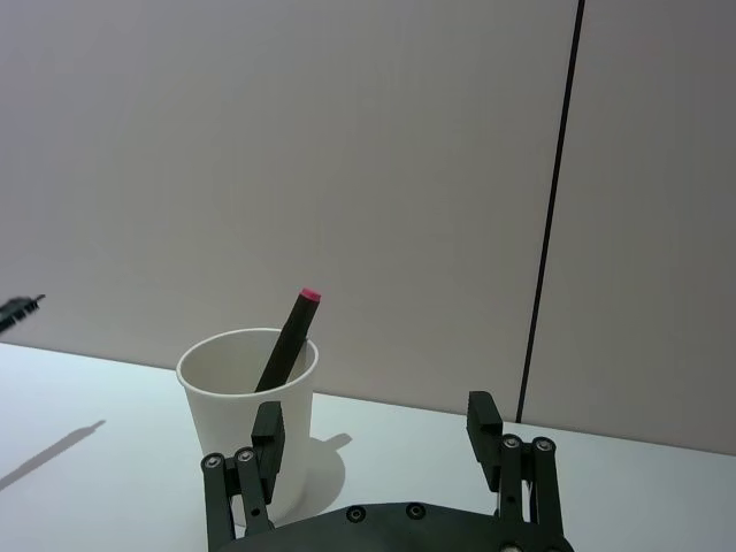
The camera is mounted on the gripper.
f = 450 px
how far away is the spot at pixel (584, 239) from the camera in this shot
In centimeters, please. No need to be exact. 33cm
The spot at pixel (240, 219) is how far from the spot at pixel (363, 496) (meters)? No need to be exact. 0.25m
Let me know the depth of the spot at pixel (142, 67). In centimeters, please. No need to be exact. 38cm
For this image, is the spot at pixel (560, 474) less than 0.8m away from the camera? yes
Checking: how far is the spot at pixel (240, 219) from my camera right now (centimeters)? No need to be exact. 40cm
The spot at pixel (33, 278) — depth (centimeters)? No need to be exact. 49cm
